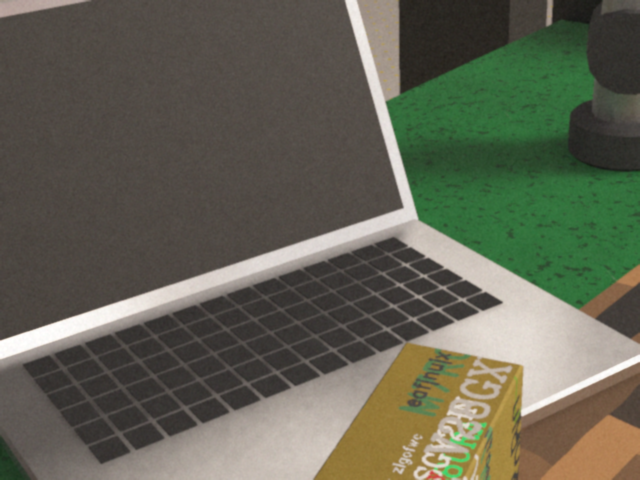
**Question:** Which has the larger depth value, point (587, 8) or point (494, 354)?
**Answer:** Point (587, 8).

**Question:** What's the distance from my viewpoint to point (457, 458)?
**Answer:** 11.7 inches.

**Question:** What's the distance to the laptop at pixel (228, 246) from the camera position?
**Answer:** 28.5 inches.

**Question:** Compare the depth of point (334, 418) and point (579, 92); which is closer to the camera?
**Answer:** Point (334, 418).

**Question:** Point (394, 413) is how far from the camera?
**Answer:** 12.4 inches.

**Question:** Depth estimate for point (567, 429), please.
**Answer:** 23.2 inches.

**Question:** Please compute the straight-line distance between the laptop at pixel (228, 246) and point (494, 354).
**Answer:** 7.5 inches.

